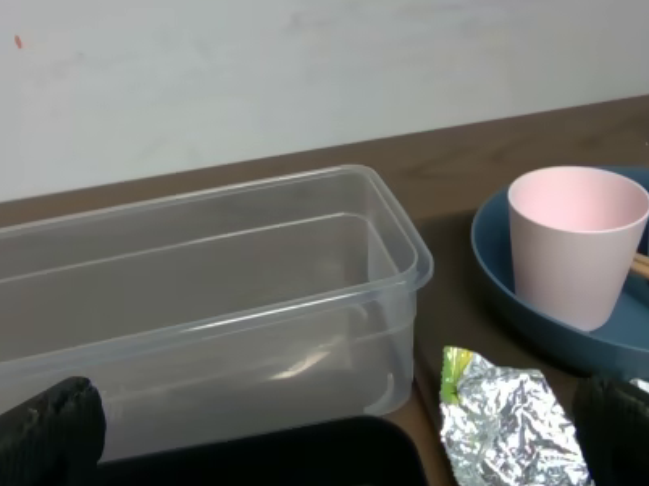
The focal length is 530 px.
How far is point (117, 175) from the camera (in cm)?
59.1
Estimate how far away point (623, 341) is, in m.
0.311
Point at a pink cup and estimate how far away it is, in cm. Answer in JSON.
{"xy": [580, 207], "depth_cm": 31.9}
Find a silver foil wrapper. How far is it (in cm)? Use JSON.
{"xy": [509, 428], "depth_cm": 24.1}
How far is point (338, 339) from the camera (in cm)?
24.6
